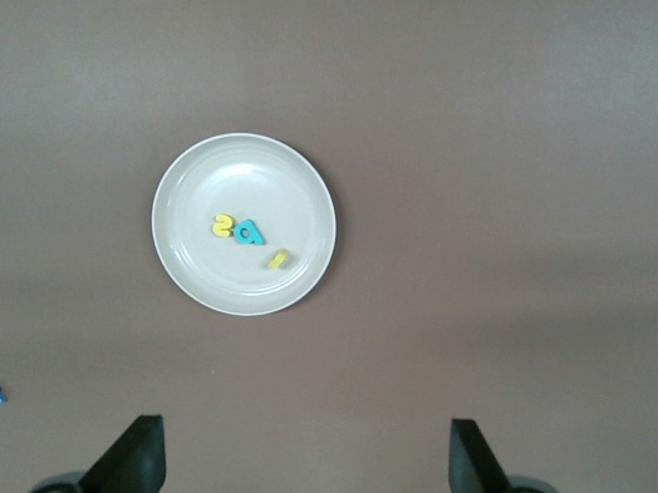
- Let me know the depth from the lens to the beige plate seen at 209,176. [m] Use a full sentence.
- Measured from the camera, the beige plate seen at 209,176 is 0.536 metres away.
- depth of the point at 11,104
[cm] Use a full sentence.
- Along the camera's viewing axis, the point at 11,104 is 53.9 centimetres out.
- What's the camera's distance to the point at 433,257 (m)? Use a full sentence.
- From the lens, the point at 433,257 is about 0.545 metres away.
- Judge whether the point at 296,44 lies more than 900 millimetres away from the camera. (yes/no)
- No
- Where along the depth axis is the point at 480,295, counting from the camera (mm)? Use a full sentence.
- The point at 480,295 appears at a camera distance of 551 millimetres.
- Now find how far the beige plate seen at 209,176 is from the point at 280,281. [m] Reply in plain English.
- Straight-line distance, the point at 280,281 to the beige plate seen at 209,176: 0.140 metres.
